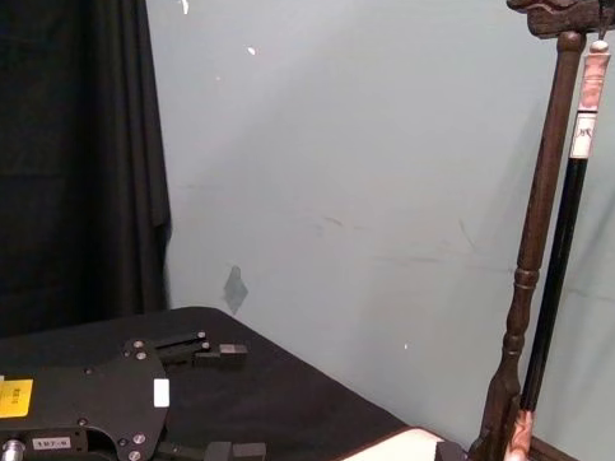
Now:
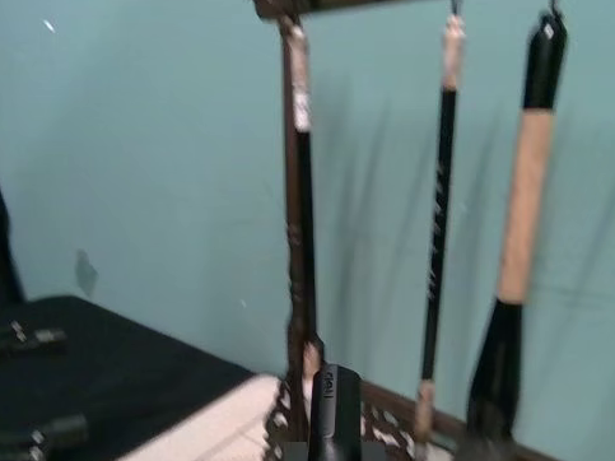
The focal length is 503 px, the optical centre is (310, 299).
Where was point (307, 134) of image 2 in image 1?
[584, 163]
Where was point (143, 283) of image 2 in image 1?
[294, 308]
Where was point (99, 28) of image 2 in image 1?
[302, 53]
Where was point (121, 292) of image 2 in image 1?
[269, 314]
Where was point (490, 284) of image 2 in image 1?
out of view
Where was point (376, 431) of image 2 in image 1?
out of view
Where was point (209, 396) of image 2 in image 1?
[357, 441]
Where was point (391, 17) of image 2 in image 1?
out of view
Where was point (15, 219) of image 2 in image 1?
[177, 229]
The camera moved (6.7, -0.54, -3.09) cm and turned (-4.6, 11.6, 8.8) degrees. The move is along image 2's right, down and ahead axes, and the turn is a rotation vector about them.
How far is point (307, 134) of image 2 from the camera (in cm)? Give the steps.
Same point in image 1: (584, 163)
Lens distortion: small
Without the rotation = (584, 163) rotated by (4.6, -11.6, -8.8) degrees = (444, 100)
Shift in x = 444 − 307 = 137 px
Pixels from centre = 444 − 310 = 134 px
Depth = (focal length × move right − pixels from centre × move ahead) ÷ shift = (503 × 6.7 − 134 × (-3.09)) ÷ 137 = (3370.1 − (-414.06)) ÷ 137 = 3784.16 ÷ 137 = 27.6 cm
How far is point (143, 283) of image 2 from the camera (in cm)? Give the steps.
Same point in image 1: (294, 308)
Lens distortion: small
Without the rotation = (294, 308) rotated by (4.6, -11.6, -8.8) degrees = (189, 278)
Shift in x = 189 − 143 = 46 px
Pixels from centre = 189 − 310 = -121 px
Depth = (focal length × move right − pixels from centre × move ahead) ÷ shift = (503 × 6.7 − (-121) × (-3.09)) ÷ 46 = (3370.1 − 373.89) ÷ 46 = 2996.21 ÷ 46 = 65.1 cm
